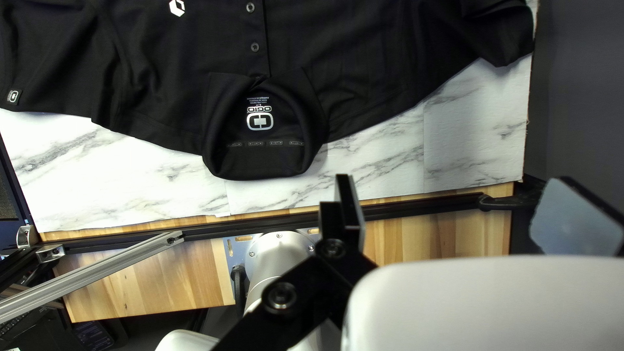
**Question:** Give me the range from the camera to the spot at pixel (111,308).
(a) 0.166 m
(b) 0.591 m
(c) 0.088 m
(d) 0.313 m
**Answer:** (b) 0.591 m

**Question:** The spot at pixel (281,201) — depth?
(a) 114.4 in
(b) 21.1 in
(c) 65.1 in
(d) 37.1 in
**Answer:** (b) 21.1 in

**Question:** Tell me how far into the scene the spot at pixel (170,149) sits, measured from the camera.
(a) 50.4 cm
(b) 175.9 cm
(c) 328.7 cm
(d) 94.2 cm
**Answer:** (a) 50.4 cm

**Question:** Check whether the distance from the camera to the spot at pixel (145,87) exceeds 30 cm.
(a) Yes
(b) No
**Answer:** (a) Yes

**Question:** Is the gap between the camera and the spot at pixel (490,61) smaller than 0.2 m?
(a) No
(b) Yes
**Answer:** (a) No

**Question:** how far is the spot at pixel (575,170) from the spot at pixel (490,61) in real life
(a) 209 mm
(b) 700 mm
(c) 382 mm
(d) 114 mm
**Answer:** (a) 209 mm

